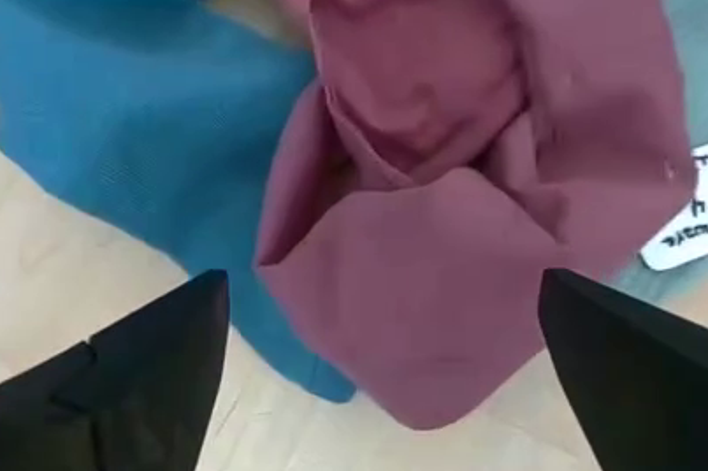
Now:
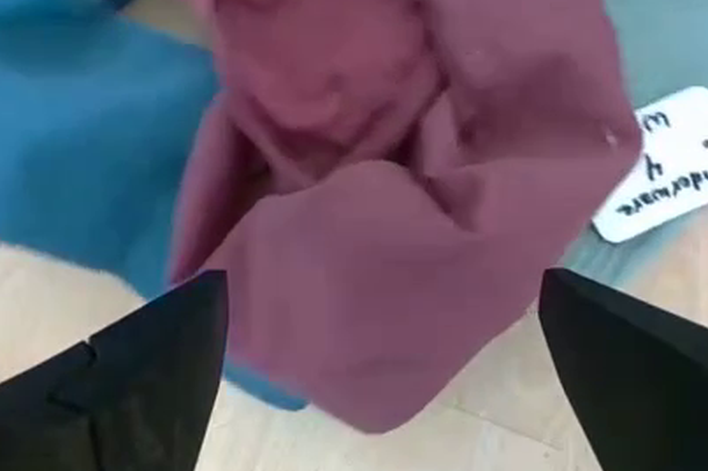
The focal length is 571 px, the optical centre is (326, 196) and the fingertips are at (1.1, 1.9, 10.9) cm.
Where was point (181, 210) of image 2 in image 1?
[267, 197]
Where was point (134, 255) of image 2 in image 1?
[199, 239]
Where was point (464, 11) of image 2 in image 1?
[557, 40]
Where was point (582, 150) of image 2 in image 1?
[645, 181]
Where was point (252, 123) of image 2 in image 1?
[344, 120]
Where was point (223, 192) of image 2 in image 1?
[310, 182]
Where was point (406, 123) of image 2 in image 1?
[486, 139]
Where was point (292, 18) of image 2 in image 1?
[383, 28]
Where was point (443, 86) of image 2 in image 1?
[524, 108]
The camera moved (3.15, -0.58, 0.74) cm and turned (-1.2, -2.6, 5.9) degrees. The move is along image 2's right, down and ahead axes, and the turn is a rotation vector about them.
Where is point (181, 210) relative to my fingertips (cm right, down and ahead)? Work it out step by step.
Match in image 1: (267, 197)
Lens distortion: small
Corrected for the turn = (267, 197) rotated by (1.2, 2.6, -5.9) degrees = (293, 190)
Shift in x = 293 - 181 = 112 px
Pixels from centre = 293 - 326 = -33 px
Depth = (focal length × move right - pixels from centre × move ahead) / shift = (571 × 3.15 - (-33) × 0.74) / 112 = (1798.65 - (-24.42)) / 112 = 1823.07 / 112 = 16.3 cm
Right of the camera = (x - centre x) × depth / focal length = (181 - 326) × 16.3 / 571 = -4.1 cm
Down from the camera = (y - centre y) × depth / focal length = (210 - 196) × 16.3 / 571 = 0.4 cm
Offset = (right, down, depth) - fingertips = (-4.1, 0.4, 16.3) - (1.1, 1.9, 10.9) = (-5.2, -1.5, 5.4) cm
Would closing now pinch that exact spot? no
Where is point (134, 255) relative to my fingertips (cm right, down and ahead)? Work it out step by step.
Match in image 1: (199, 239)
Lens distortion: small
Corrected for the turn = (199, 239) rotated by (1.2, 2.6, -5.9) degrees = (230, 238)
Shift in x = 230 - 134 = 96 px
Pixels from centre = 230 - 326 = -96 px
Depth = (focal length × move right - pixels from centre × move ahead) / shift = (571 × 3.15 - (-96) × 0.74) / 96 = (1798.65 - (-71.04)) / 96 = 1869.69 / 96 = 19.5 cm
Right of the camera = (x - centre x) × depth / focal length = (134 - 326) × 19.5 / 571 = -6.6 cm
Down from the camera = (y - centre y) × depth / focal length = (255 - 196) × 19.5 / 571 = 2.0 cm
Offset = (right, down, depth) - fingertips = (-6.6, 2.0, 19.5) - (1.1, 1.9, 10.9) = (-7.7, 0.1, 8.6) cm
Would closing now pinch that exact spot? no
